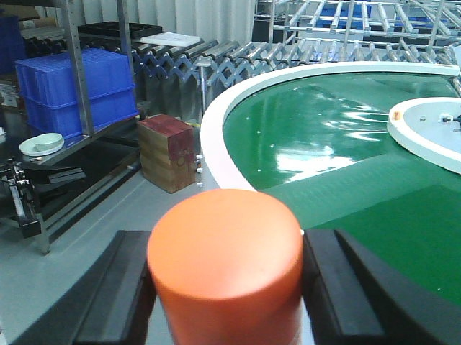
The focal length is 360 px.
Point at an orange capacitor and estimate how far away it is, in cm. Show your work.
Location: (225, 259)
Opposite edges: (149, 267), (300, 267)
Span in pixels = 300 - 149 = 151 px
Real span: about 4.1 cm
Depth = focal length * real span / span in pixels = 360 * 4.1 / 151 = 9.8 cm
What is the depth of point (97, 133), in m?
1.794
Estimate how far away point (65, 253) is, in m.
1.678
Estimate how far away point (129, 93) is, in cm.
194.9
